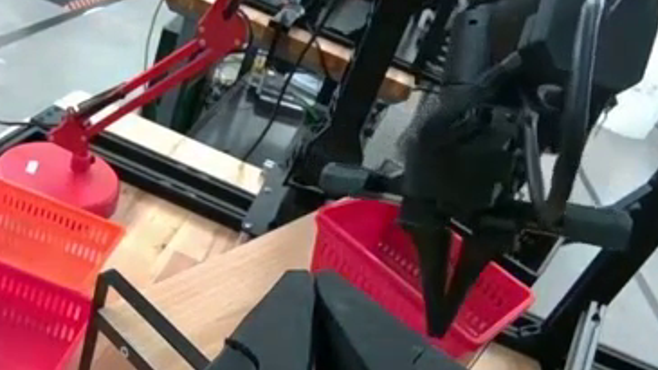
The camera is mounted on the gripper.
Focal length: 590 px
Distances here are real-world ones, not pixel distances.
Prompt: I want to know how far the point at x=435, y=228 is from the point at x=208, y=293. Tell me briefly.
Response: About 17.0 centimetres.

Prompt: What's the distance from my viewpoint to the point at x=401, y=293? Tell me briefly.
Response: 43.4 centimetres.

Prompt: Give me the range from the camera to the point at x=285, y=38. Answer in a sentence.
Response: The camera is 174.7 centimetres from the point at x=285, y=38.

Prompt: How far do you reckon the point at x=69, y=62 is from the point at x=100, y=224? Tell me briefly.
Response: Around 269.3 centimetres, point to point.

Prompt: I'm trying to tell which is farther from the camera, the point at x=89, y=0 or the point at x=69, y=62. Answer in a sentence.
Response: That's the point at x=89, y=0.

